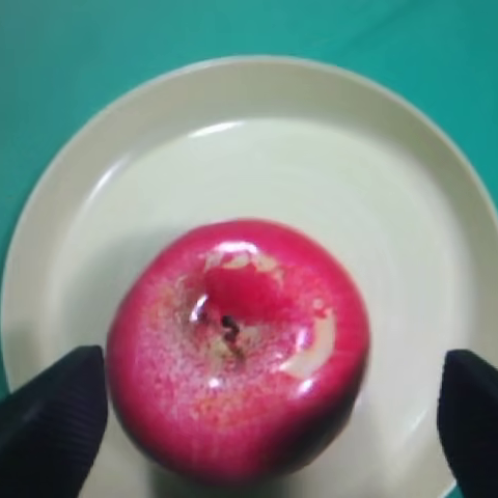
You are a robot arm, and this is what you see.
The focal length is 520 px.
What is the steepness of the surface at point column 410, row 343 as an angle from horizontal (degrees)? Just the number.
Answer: 5
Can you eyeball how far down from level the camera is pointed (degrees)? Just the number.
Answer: 76
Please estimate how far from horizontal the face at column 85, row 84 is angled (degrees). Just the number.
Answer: 0
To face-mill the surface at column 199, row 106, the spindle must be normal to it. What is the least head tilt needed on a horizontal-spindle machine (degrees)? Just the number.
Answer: 45
